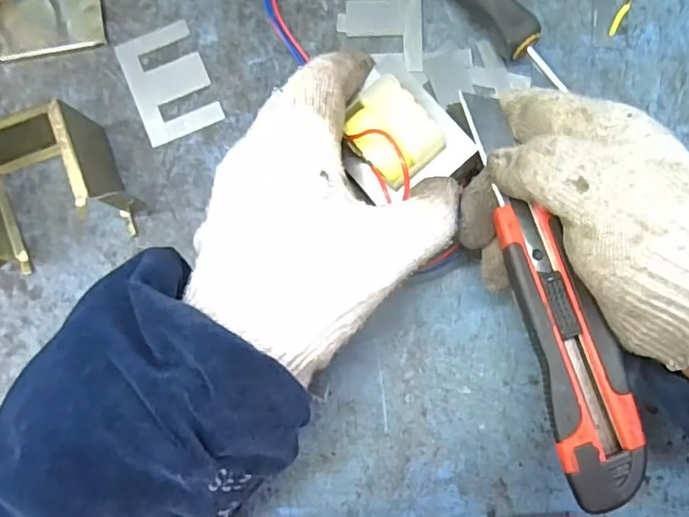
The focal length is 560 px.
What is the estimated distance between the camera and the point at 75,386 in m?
0.231

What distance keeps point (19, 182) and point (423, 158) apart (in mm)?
237

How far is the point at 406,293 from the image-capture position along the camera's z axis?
30.8 centimetres

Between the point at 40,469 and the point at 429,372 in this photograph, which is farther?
the point at 429,372

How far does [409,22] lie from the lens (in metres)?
0.328

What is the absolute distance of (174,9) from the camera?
35.5 cm

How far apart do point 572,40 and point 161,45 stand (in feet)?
0.784

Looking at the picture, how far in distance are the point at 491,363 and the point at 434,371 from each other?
0.031 metres

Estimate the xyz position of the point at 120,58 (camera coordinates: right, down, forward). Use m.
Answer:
(-0.125, -0.116, 0.354)

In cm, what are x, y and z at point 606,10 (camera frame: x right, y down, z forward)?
(15.4, -14.5, 30.8)

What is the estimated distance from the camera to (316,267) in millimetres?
236

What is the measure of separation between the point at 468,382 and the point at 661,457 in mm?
109

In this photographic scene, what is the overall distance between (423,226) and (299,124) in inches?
2.66

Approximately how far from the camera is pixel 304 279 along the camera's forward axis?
23.7 cm

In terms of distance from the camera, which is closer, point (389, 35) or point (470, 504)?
point (470, 504)

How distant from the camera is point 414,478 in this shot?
0.961ft

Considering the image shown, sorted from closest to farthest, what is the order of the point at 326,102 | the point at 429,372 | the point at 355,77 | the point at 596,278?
the point at 596,278
the point at 326,102
the point at 355,77
the point at 429,372

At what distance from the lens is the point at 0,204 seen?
0.352 metres

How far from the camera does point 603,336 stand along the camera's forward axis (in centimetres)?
23.7

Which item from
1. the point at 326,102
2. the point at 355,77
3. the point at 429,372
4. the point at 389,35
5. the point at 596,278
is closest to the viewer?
the point at 596,278

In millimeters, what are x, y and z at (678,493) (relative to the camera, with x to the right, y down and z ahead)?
(175, 123, 266)

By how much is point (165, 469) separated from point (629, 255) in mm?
191
